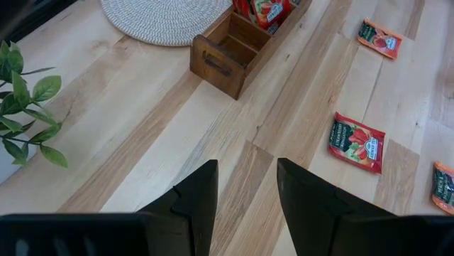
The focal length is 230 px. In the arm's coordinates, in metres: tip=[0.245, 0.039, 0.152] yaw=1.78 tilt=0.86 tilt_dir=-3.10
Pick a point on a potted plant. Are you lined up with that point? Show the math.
Potted plant: pixel (19, 102)
Spot straight below the gripper: (210, 217)
Offset right in the image ≈ -0.163 m
Offset up in the image ≈ 0.069 m
Image right, in the arm's axes = (cos(yaw), sin(yaw)) = (cos(1.78), sin(1.78)) = (-0.208, 0.978)
Image up, in the arm's axes = (-sin(yaw), cos(yaw)) = (-0.978, -0.208)
Move = offset right · image right + offset up · image up = -0.163 · (-0.208, 0.978) + 0.069 · (-0.978, -0.208) = (-0.034, -0.174) m
Goal = tip + move = (0.245, 0.039) + (-0.034, -0.174) = (0.211, -0.135) m
Length of the move = √((-0.034)² + (-0.174)²) = 0.177 m
Lined up (within 0.02 m)? 0.177 ≥ 0.02, so no
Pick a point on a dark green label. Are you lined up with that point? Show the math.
Dark green label: pixel (442, 185)
Spot straight below the gripper: (210, 217)
Offset right in the image ≈ 0.302 m
Offset up in the image ≈ 0.042 m
Image right, in the arm's axes = (cos(yaw), sin(yaw)) = (cos(1.78), sin(1.78)) = (-0.208, 0.978)
Image up, in the arm's axes = (-sin(yaw), cos(yaw)) = (-0.978, -0.208)
Move = offset right · image right + offset up · image up = 0.302 · (-0.208, 0.978) + 0.042 · (-0.978, -0.208) = (-0.104, 0.287) m
Goal = tip + move = (0.245, 0.039) + (-0.104, 0.287) = (0.141, 0.326) m
Length of the move = √((-0.104)² + 0.287²) = 0.305 m
Lined up (within 0.02 m)? 0.305 ≥ 0.02, so no
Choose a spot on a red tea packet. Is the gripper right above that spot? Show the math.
Red tea packet: pixel (355, 146)
Spot straight below the gripper: (210, 217)
Offset right in the image ≈ 0.187 m
Offset up in the image ≈ 0.089 m
Image right, in the arm's axes = (cos(yaw), sin(yaw)) = (cos(1.78), sin(1.78)) = (-0.208, 0.978)
Image up, in the arm's axes = (-sin(yaw), cos(yaw)) = (-0.978, -0.208)
Move = offset right · image right + offset up · image up = 0.187 · (-0.208, 0.978) + 0.089 · (-0.978, -0.208) = (-0.126, 0.164) m
Goal = tip + move = (0.245, 0.039) + (-0.126, 0.164) = (0.119, 0.203) m
Length of the move = √((-0.126)² + 0.164²) = 0.207 m
Lined up (within 0.02 m)? 0.207 ≥ 0.02, so no
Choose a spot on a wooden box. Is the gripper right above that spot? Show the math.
Wooden box: pixel (229, 38)
Spot straight below the gripper: (210, 217)
Offset right in the image ≈ 0.015 m
Offset up in the image ≈ 0.241 m
Image right, in the arm's axes = (cos(yaw), sin(yaw)) = (cos(1.78), sin(1.78)) = (-0.208, 0.978)
Image up, in the arm's axes = (-sin(yaw), cos(yaw)) = (-0.978, -0.208)
Move = offset right · image right + offset up · image up = 0.015 · (-0.208, 0.978) + 0.241 · (-0.978, -0.208) = (-0.239, -0.035) m
Goal = tip + move = (0.245, 0.039) + (-0.239, -0.035) = (0.006, 0.004) m
Length of the move = √((-0.239)² + (-0.035)²) = 0.242 m
Lined up (within 0.02 m)? 0.242 ≥ 0.02, so no
